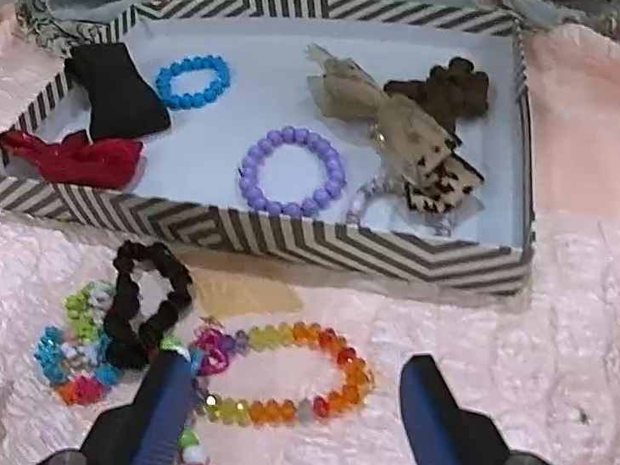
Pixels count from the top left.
Input: For the black scrunchie at pixel 131,350 to end up horizontally centred in the image, which way sideways does it need to move?
Output: right
Input: Which horizontal direction does the black scrunchie at pixel 131,350 take toward the striped box at pixel 484,269 in this image, right or left?
Output: right
Input: Relative to the black scrunchie at pixel 131,350, is the striped box at pixel 484,269 up or down in the image?
Output: up
Input: Is the black scrunchie at pixel 131,350 too big across to fit between gripper fingers set to 2 cm?
Output: Yes
